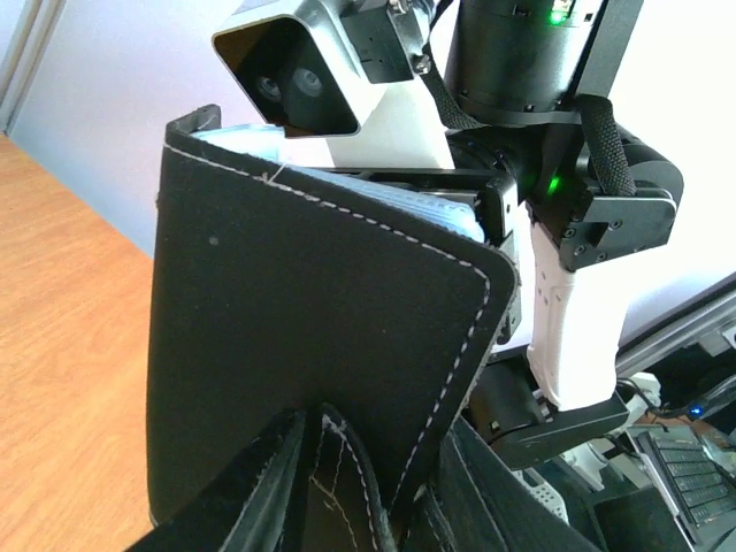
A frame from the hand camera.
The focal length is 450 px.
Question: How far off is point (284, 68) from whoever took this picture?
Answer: 132 mm.

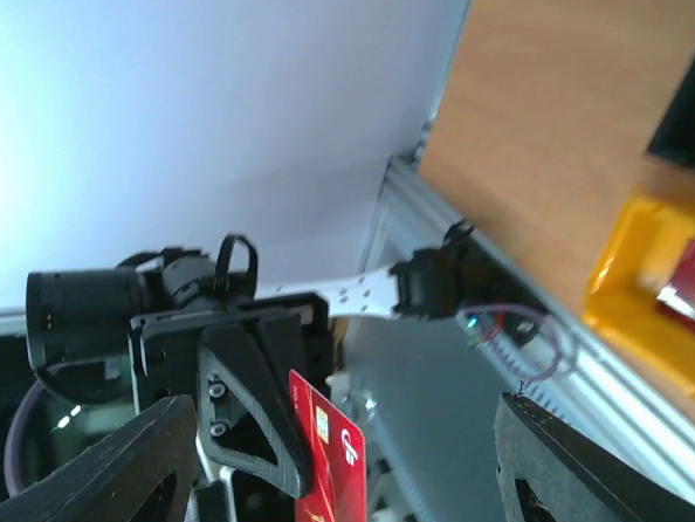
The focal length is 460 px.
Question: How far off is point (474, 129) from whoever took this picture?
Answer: 646 mm.

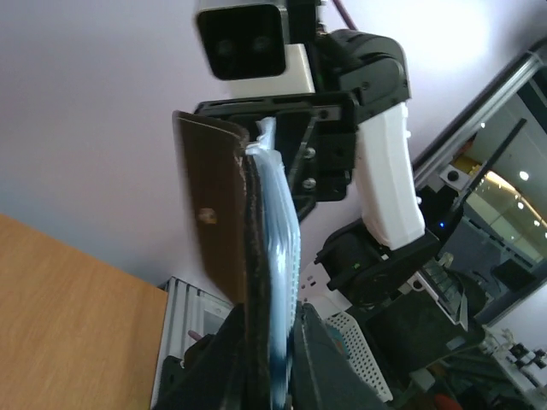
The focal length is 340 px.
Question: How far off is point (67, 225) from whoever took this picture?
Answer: 665 mm.

